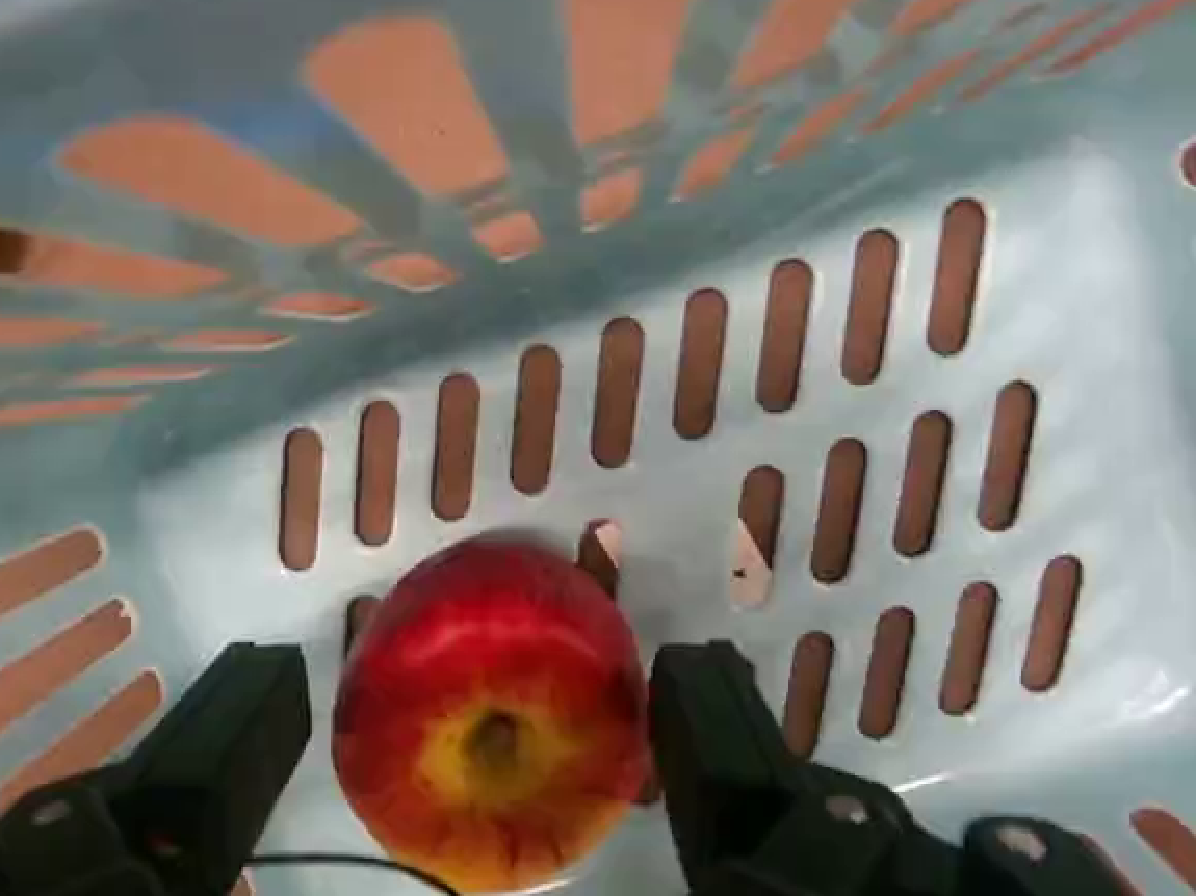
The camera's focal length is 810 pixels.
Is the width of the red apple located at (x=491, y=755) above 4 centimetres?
Yes

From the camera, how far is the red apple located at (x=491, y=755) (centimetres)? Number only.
15.8

